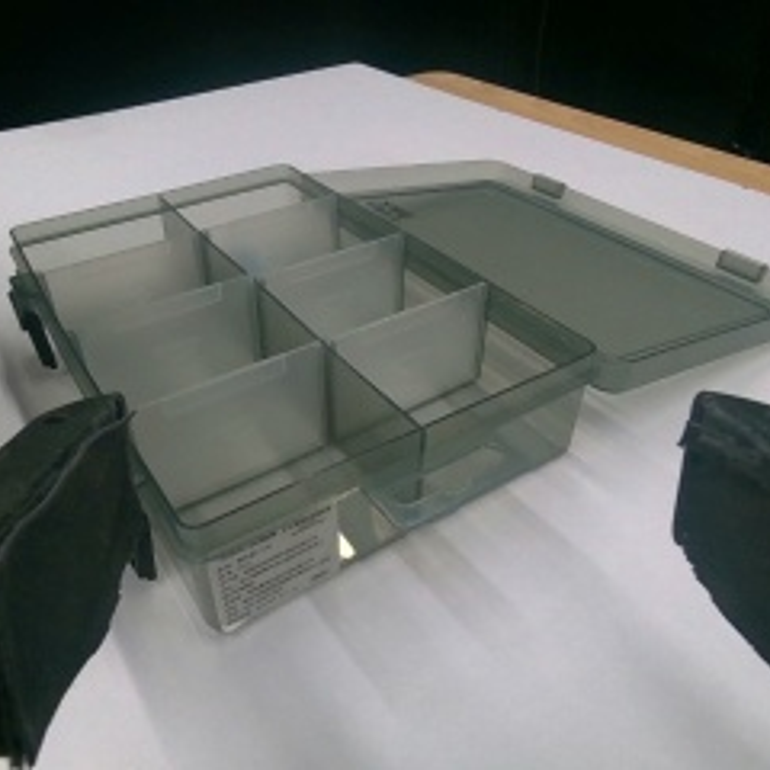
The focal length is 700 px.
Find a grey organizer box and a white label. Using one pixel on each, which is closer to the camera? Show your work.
Grey organizer box: at (335, 344), depth ~ 21.1 cm
White label: at (283, 563), depth ~ 17.3 cm
Depths: 17.3 < 21.1
Answer: white label
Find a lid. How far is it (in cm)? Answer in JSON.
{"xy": [672, 299], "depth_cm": 29.4}
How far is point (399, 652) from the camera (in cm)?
17.3
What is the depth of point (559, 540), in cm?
19.9
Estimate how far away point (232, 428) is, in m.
0.206
